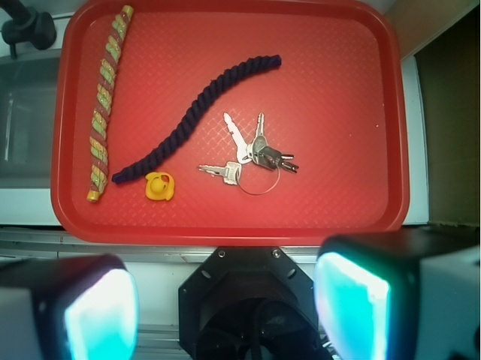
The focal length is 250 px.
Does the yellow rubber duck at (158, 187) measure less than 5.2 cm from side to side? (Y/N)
Y

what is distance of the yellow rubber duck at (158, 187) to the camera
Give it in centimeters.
26.6 cm

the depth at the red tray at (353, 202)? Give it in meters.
0.283 m

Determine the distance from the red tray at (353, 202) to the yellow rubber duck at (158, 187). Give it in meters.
0.221 m

